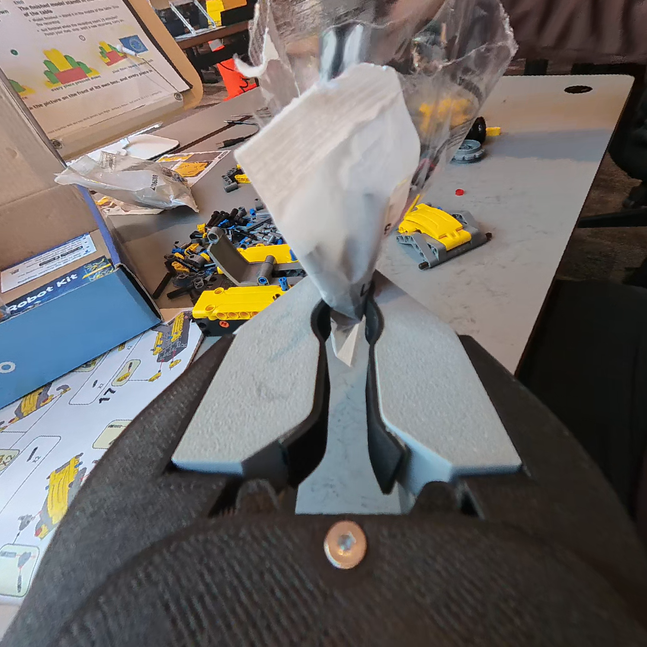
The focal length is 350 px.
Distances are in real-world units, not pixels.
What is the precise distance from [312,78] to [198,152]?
56.4cm

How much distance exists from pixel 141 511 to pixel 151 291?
0.291 metres

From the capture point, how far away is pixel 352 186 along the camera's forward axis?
0.076m

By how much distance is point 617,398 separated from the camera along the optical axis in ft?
0.842

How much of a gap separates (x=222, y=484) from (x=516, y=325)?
0.679 ft

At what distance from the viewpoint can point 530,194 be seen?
0.305 m

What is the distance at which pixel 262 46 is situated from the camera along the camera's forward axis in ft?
0.250

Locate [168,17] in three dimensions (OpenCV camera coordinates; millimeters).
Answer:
(-741, -1499, 1664)

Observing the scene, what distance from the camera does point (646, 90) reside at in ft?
2.480

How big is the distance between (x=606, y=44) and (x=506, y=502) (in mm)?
446

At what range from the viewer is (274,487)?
0.241 feet

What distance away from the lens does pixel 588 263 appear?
111.2 centimetres

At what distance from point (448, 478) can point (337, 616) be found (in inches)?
1.12

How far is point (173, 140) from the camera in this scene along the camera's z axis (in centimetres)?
62.6

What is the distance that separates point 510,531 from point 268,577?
3.5 centimetres

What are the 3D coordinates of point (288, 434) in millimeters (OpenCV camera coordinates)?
(-6, 22, 71)

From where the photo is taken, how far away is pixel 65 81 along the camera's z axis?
460 millimetres

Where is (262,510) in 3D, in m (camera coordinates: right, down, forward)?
(-0.009, 0.030, 0.060)
